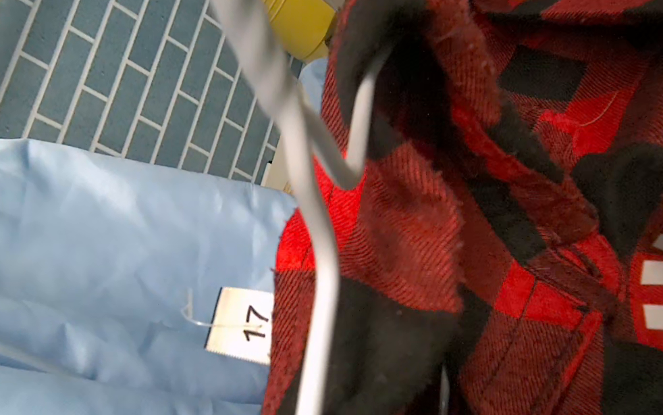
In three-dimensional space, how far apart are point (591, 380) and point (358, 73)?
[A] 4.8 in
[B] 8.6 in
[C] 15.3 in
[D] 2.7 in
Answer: [A]
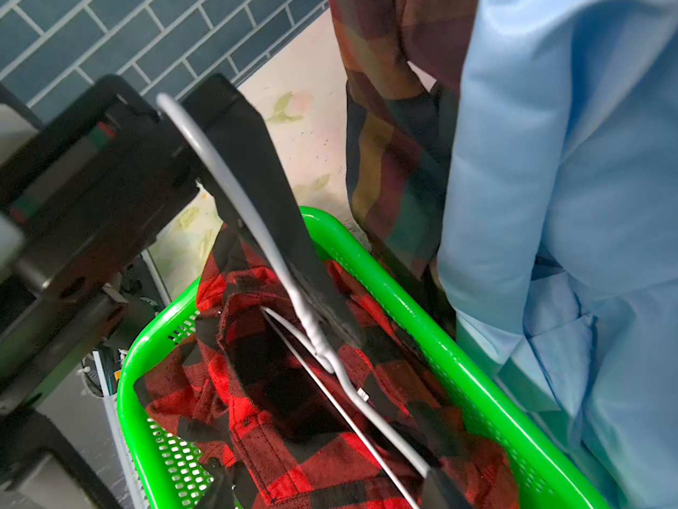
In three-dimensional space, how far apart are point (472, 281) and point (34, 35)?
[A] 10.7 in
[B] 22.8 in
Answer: [B]
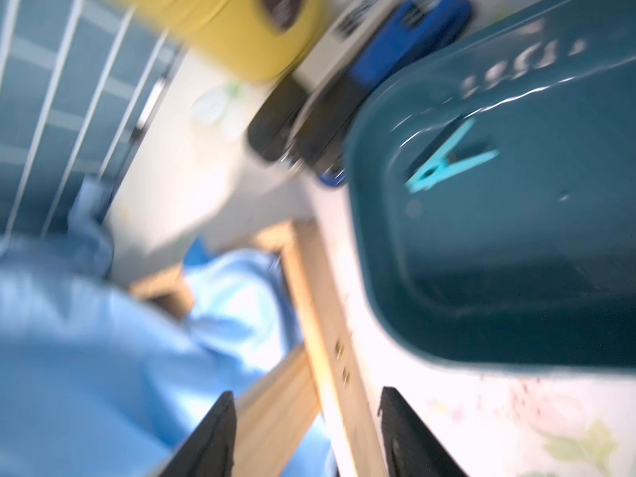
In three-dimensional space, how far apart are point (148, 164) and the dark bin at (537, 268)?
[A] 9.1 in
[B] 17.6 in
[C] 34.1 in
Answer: [B]
